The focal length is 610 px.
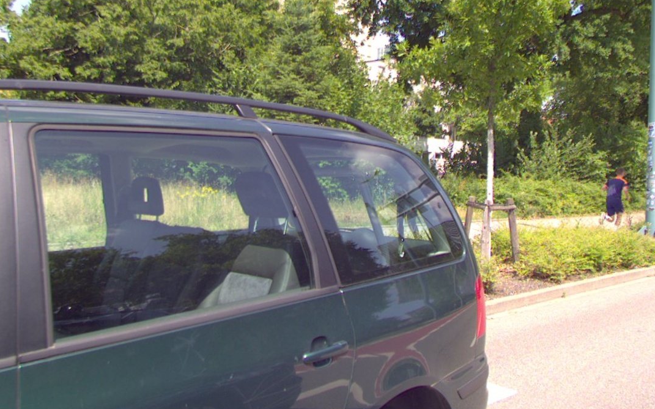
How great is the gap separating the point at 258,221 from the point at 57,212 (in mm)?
2153

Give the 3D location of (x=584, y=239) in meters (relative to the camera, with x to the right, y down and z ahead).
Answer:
(4.08, 0.54, 10.07)

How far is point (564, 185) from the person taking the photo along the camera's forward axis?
76.9 feet

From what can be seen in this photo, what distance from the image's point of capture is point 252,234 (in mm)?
3584

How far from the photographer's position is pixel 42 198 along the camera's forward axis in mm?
1568

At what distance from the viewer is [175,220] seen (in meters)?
2.67

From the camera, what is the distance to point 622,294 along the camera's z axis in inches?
338

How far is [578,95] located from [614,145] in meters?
14.2

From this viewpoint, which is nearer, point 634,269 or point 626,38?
point 634,269

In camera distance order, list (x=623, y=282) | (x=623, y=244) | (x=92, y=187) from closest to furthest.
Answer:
(x=92, y=187) → (x=623, y=282) → (x=623, y=244)

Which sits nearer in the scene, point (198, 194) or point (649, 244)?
point (198, 194)

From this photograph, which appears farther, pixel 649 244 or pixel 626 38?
pixel 626 38

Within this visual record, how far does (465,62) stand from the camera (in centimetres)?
887

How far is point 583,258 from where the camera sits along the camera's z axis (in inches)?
379

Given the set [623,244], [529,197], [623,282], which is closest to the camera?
[623,282]

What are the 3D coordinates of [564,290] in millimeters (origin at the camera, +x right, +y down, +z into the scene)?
(3164, 1107, 8491)

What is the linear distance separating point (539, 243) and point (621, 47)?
17.0 metres

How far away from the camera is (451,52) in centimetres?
883

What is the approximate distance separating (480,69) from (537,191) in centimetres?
1407

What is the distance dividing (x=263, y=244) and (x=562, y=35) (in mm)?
23462

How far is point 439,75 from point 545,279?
10.5 ft

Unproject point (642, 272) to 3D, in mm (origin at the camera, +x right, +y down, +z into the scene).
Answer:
(5109, 1059, 10359)

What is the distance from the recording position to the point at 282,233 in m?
3.67
